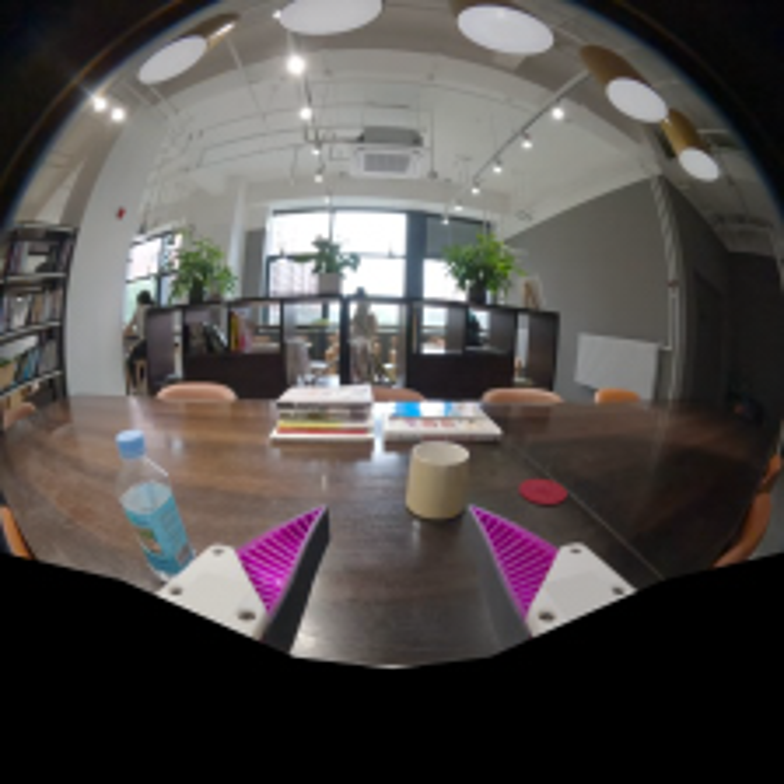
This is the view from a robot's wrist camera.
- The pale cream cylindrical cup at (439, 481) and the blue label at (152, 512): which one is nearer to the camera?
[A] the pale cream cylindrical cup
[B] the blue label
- [B]
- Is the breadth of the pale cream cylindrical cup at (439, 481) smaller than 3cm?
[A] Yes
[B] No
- [B]
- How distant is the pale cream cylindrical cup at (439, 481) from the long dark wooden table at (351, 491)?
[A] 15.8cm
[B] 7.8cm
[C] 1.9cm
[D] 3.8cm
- [A]
